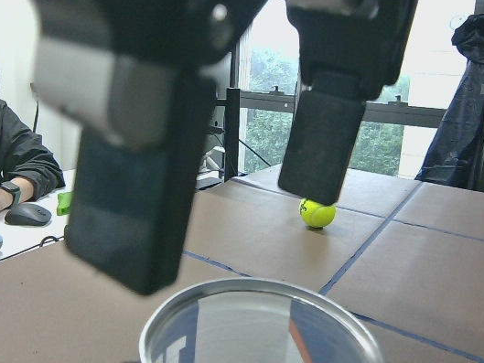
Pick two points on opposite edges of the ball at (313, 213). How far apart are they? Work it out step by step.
Real span ≈ 6.3 cm
Opposite edges: (299, 211), (333, 217)
Span in pixels = sqrt((333 - 299)^2 + (217 - 211)^2) = 35 px
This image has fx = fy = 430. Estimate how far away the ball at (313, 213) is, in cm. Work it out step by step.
Distance = focal length * real span / span in pixels = 430 * 6.3 / 35 = 77.4 cm
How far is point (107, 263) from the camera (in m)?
0.111
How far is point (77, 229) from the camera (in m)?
0.116
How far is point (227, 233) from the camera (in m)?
0.760
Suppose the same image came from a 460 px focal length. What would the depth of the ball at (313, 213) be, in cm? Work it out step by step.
Distance = focal length * real span / span in pixels = 460 * 6.3 / 35 = 82.8 cm
